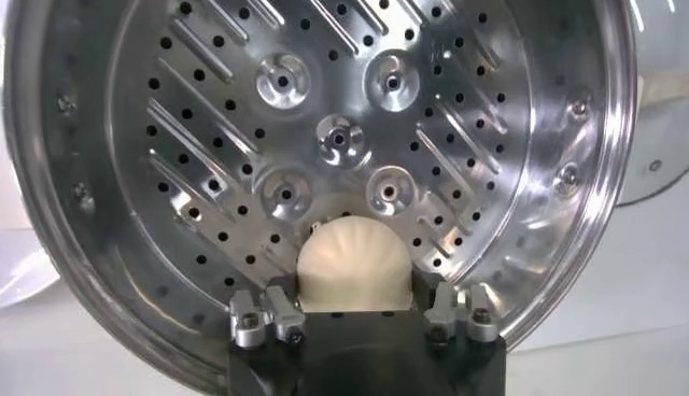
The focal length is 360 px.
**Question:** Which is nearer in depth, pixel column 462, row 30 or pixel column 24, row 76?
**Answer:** Pixel column 24, row 76

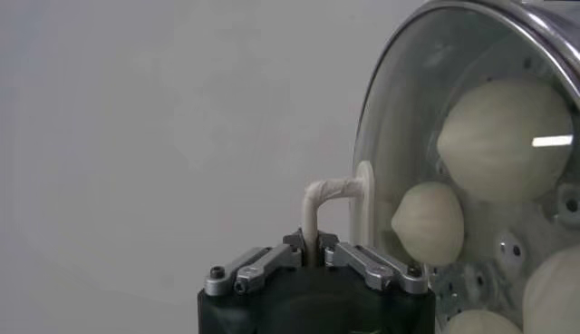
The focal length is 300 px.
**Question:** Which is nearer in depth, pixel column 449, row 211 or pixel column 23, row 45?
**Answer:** Pixel column 449, row 211

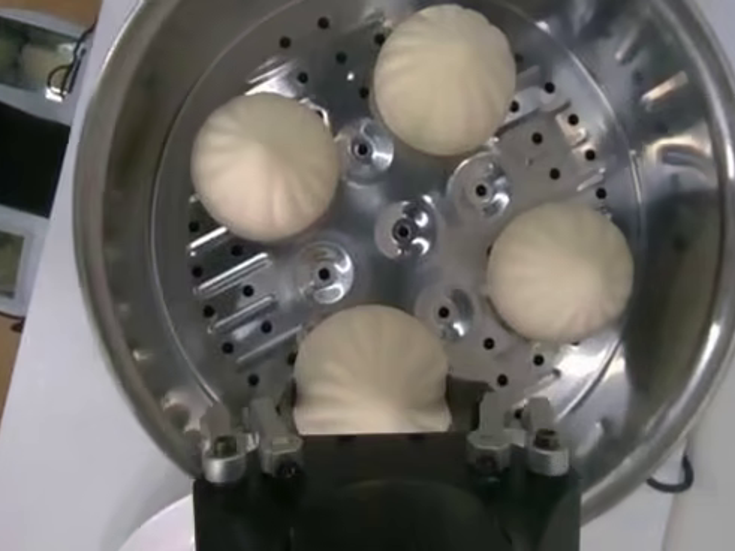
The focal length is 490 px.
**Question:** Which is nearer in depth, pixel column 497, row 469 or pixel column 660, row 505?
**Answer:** Pixel column 497, row 469

